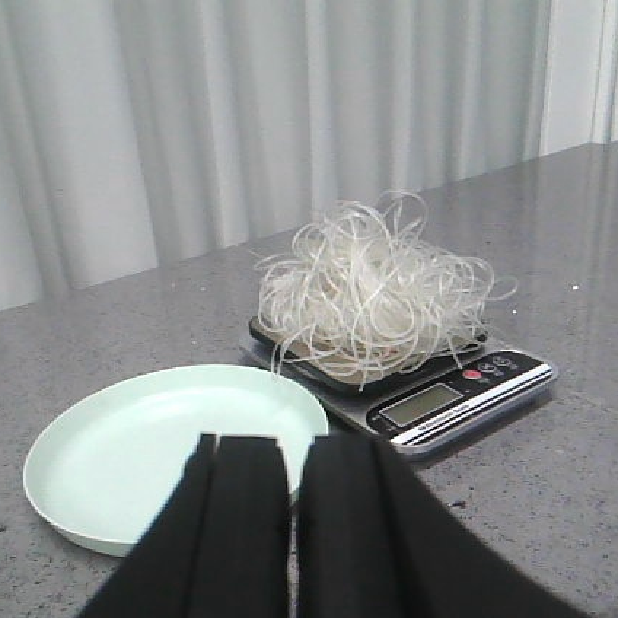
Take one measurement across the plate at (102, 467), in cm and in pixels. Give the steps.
Physical size ≈ 18.0 cm
Edge pixels: (29, 500), (316, 401)
Size in pixels = √((316 − 29)² + (500 − 401)²) = 304 px
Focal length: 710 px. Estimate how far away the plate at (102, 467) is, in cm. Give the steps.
Depth = focal length × physical size ÷ size in pixels = 710 × 18.0 ÷ 304 = 42.0 cm
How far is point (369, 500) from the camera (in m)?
0.097
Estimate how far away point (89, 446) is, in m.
0.469
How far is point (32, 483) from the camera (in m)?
0.418
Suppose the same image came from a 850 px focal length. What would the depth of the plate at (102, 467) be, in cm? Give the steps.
Depth = focal length × physical size ÷ size in pixels = 850 × 18.0 ÷ 304 = 50.3 cm
